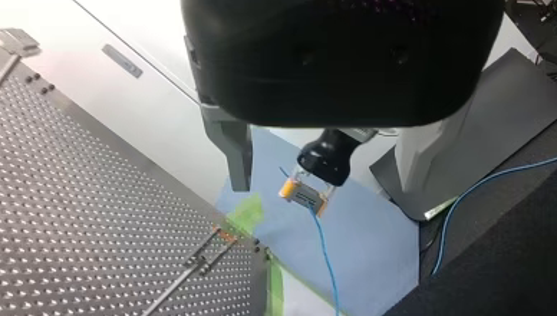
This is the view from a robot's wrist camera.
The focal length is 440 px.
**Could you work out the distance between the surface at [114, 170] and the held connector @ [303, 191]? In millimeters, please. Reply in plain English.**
Going straight from the surface at [114, 170] to the held connector @ [303, 191] covers 359 millimeters.

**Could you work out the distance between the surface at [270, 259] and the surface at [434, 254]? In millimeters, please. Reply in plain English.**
Going straight from the surface at [270, 259] to the surface at [434, 254] covers 630 millimeters.

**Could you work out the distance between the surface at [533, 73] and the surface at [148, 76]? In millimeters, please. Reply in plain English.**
Going straight from the surface at [533, 73] to the surface at [148, 76] covers 1225 millimeters.

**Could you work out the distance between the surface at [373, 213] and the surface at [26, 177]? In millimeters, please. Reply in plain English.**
Going straight from the surface at [373, 213] to the surface at [26, 177] covers 1023 millimeters.

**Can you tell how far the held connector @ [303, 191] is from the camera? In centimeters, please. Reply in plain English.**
The range from the camera to the held connector @ [303, 191] is 58.2 centimeters.

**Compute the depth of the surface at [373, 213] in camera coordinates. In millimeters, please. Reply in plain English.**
From the viewpoint of this photo, the surface at [373, 213] is 1375 millimeters away.

